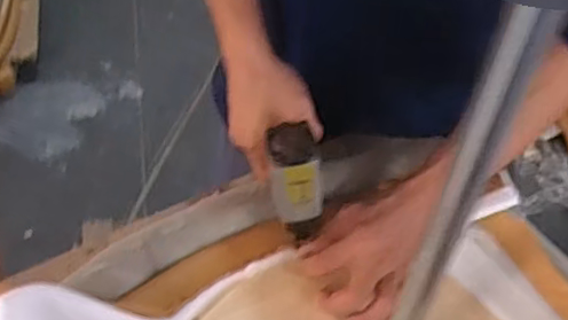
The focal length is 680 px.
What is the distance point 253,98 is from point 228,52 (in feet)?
0.16

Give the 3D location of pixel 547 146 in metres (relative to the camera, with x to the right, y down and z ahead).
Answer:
(0.478, -0.023, 1.280)

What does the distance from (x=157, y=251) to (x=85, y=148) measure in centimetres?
166.1

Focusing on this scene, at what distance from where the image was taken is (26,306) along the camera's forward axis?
53.7cm

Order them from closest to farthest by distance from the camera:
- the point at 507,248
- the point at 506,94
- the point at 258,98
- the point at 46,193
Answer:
1. the point at 506,94
2. the point at 258,98
3. the point at 507,248
4. the point at 46,193

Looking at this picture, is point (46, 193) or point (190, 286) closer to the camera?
point (190, 286)

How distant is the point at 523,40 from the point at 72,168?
207.8 cm

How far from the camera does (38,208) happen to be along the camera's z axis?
2.11 meters

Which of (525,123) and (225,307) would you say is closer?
(225,307)

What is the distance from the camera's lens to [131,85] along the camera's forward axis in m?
2.39

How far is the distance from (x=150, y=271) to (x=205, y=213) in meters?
0.08

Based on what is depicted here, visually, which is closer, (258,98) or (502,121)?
(502,121)

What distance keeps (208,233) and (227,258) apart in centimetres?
3.2

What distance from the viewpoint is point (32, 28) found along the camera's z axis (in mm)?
2428

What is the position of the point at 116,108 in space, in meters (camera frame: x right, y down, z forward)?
(-0.570, -0.173, 2.298)

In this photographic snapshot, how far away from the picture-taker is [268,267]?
0.66 metres

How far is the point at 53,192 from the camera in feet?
7.00

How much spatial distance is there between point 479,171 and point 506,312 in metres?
0.40

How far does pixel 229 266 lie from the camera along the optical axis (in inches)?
27.09

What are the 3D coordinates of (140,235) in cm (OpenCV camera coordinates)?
(-14.3, 7.5, 66.7)

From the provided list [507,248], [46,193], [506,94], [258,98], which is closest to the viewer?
[506,94]

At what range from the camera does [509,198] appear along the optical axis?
0.67 m

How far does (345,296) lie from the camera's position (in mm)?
638
